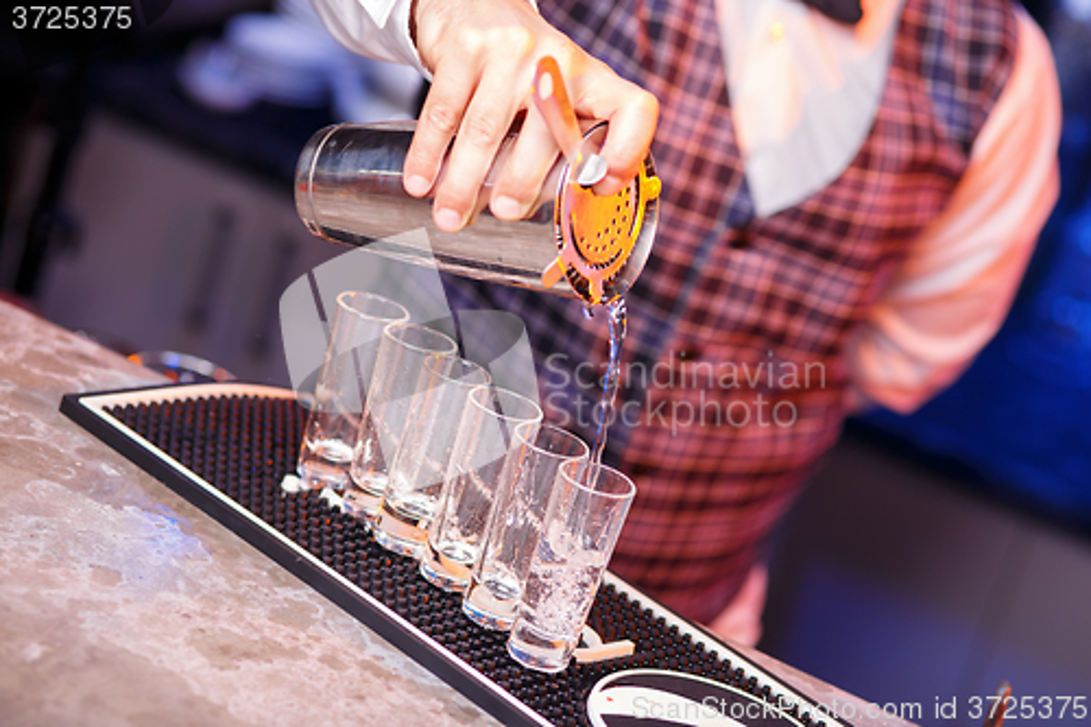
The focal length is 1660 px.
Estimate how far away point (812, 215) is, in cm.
117.4
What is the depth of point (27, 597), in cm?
72.6
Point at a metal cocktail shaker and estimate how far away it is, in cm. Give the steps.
Position in the image: (487, 245)
Opposite edges: (295, 180), (649, 249)
Span in the image = sqrt((649 - 295)^2 + (249 - 180)^2) = 361 px
Physical span ≈ 17.4 cm
Distance from the camera = focal length * physical span / span in the image = 1660 * 17.4 / 361 = 80.0 cm
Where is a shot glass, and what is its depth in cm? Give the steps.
Position in the image: (570, 564)
Opposite edges: (533, 666), (603, 466)
Span in the image = sqrt((603 - 533)^2 + (666 - 466)^2) = 212 px
Physical span ≈ 9.9 cm
Distance from the camera = focal length * physical span / span in the image = 1660 * 9.9 / 212 = 77.5 cm
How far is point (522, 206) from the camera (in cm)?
76.3
